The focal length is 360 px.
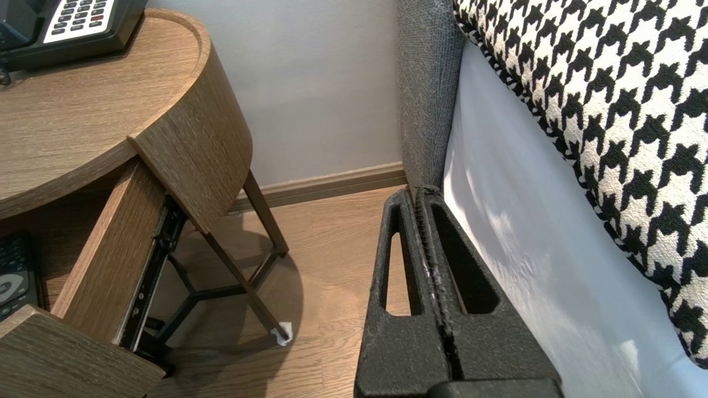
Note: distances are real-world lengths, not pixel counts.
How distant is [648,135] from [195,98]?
36.3cm

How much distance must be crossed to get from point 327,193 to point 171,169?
2.486 feet

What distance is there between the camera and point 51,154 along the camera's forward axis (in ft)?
1.06

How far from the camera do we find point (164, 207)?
386 mm

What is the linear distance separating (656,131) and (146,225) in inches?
15.84

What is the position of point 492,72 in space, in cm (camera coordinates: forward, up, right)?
(29.9, 11.0, 11.3)

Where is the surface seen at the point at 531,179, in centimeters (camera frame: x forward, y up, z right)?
(27.8, 1.8, 13.6)

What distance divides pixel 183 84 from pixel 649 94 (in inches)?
14.83

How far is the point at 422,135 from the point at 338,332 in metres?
0.52

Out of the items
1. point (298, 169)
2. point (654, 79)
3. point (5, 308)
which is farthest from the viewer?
point (298, 169)

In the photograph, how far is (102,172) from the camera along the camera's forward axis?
0.32 metres

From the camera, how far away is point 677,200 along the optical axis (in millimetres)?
134

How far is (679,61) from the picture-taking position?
0.12m

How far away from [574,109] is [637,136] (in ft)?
0.10

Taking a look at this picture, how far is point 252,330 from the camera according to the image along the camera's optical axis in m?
0.86

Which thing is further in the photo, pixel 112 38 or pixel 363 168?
pixel 363 168

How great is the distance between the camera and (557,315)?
11.29 inches

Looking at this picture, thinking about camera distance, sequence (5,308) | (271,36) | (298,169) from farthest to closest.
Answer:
(298,169) → (271,36) → (5,308)

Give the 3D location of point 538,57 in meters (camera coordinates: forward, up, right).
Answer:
(0.180, 0.074, 0.092)

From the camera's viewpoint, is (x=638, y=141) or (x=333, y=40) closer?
(x=638, y=141)

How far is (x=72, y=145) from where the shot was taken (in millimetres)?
326

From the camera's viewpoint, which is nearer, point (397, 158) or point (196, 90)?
point (196, 90)

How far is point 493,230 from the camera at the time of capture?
1.250ft
